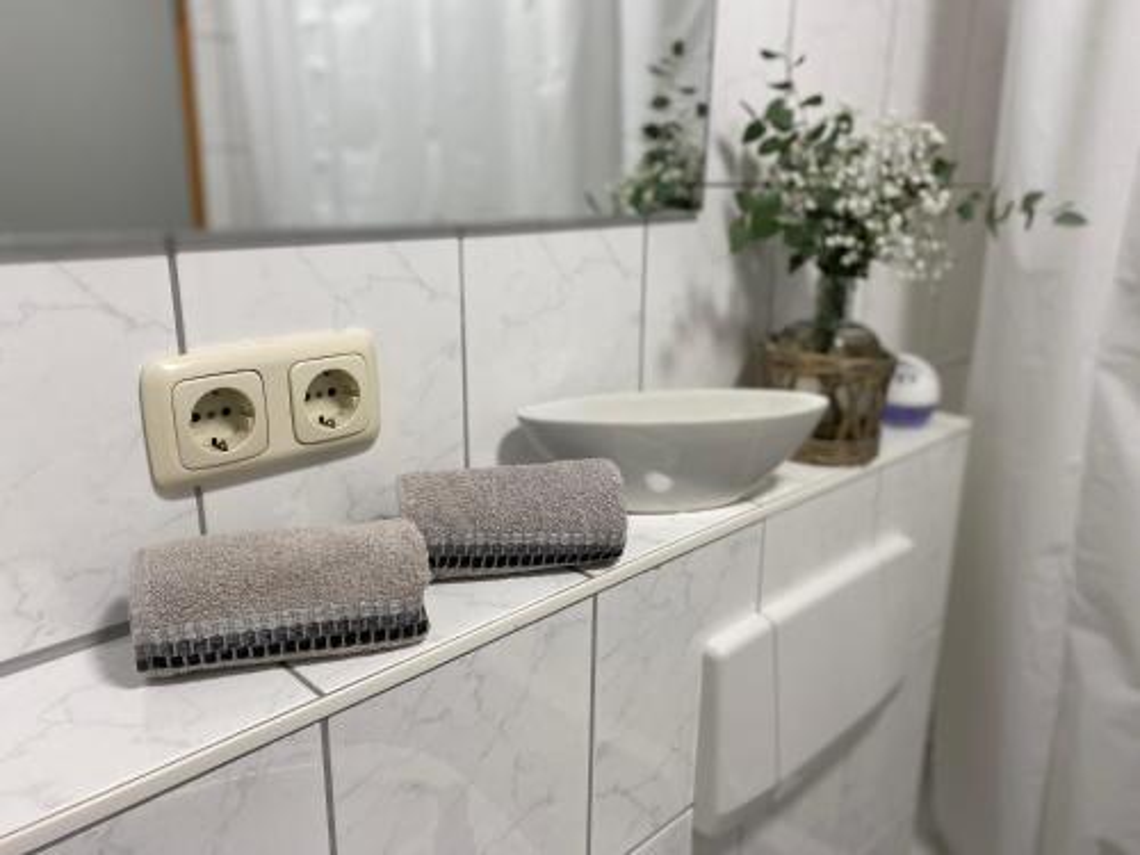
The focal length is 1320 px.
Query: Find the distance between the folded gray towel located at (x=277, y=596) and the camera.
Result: The depth is 78.2cm.
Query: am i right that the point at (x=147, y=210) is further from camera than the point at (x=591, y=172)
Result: No.
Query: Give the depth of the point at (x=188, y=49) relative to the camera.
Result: Around 92.8cm.
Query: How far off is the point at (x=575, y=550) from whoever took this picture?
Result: Somewhere near 89.7cm.
